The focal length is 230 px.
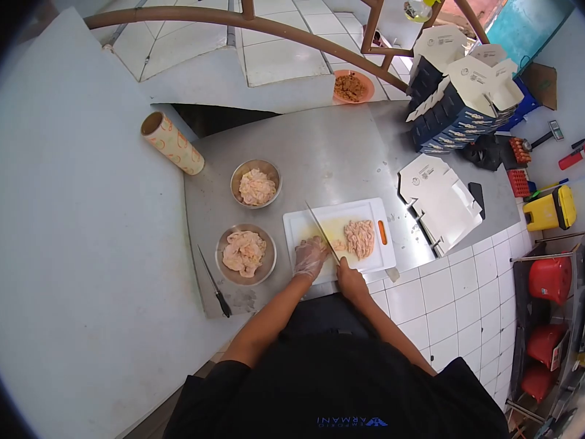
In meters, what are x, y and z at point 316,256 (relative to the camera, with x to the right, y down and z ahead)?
(0.069, 0.106, 0.631)

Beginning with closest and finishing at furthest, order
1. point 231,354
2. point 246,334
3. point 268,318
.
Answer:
1. point 231,354
2. point 246,334
3. point 268,318

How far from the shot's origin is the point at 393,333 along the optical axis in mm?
433

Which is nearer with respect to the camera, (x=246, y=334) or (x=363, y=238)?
(x=246, y=334)

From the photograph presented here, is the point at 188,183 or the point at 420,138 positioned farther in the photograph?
the point at 188,183

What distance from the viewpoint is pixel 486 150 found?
28.01 inches

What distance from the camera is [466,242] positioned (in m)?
0.702

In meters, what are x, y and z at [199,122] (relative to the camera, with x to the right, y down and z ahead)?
(-0.542, -0.553, 1.122)

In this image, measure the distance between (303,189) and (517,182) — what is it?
2450 millimetres

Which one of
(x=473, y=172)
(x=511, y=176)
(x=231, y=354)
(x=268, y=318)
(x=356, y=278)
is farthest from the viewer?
(x=511, y=176)

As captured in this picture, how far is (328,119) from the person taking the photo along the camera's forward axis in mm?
862

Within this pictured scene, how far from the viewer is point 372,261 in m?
0.696

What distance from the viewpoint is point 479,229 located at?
2.266 feet

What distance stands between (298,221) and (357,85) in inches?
25.50

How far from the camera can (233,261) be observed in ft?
2.286

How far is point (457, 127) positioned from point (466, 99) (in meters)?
0.128

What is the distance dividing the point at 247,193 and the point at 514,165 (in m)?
2.724

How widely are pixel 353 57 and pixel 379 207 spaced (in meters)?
0.552

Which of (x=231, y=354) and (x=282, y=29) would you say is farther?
(x=282, y=29)

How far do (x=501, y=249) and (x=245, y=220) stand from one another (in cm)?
222.7

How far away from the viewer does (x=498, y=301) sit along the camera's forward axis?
131.9cm

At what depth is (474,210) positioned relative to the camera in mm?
688

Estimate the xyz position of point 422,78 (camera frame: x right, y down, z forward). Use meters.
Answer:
(0.480, -0.542, 0.618)
